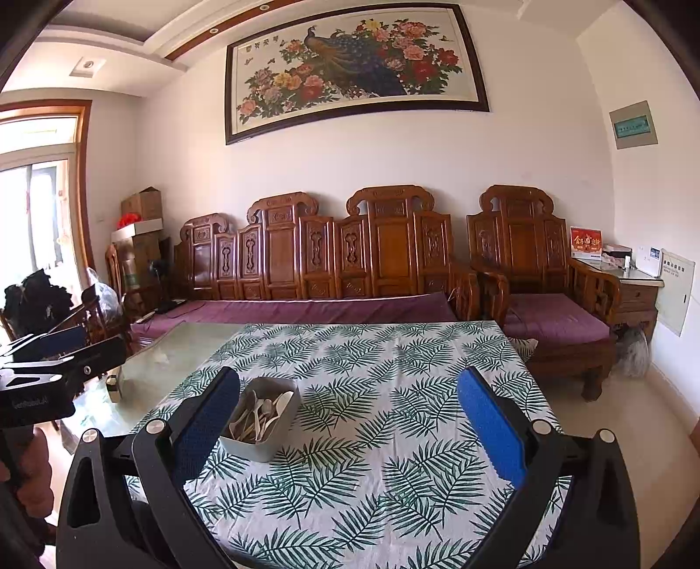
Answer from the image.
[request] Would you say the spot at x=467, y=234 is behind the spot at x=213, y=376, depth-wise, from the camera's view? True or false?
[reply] True.
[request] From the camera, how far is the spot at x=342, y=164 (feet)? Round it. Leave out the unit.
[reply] 5
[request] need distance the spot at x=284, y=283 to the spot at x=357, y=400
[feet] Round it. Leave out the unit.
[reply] 4
